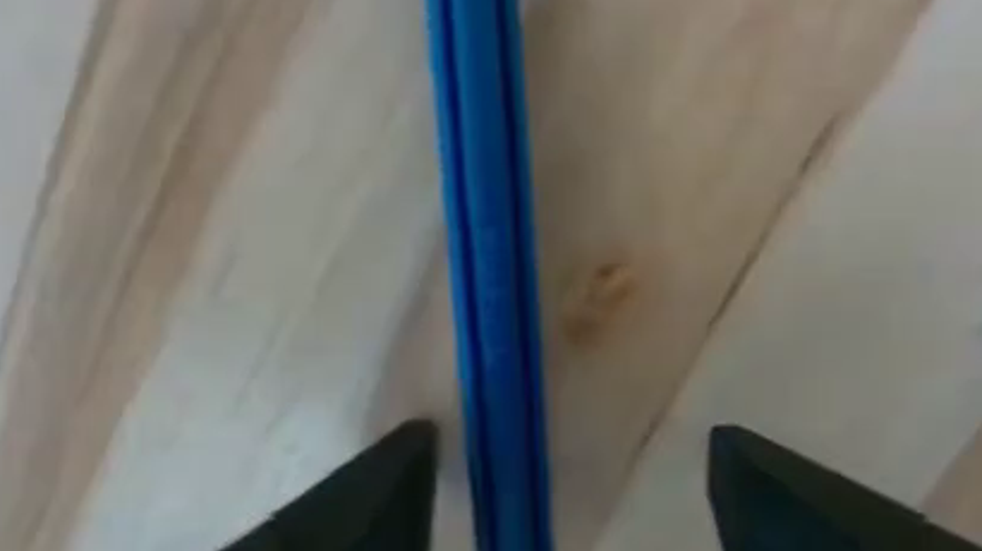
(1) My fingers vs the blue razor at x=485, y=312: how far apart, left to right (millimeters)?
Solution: 12 mm to the left
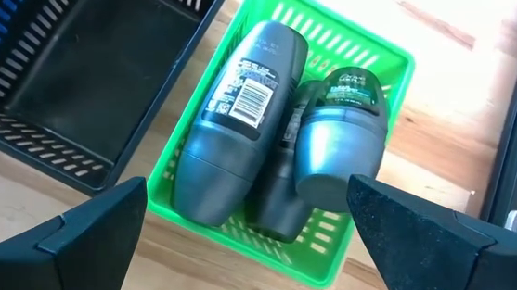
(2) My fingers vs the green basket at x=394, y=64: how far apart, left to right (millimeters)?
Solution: 98 mm to the right
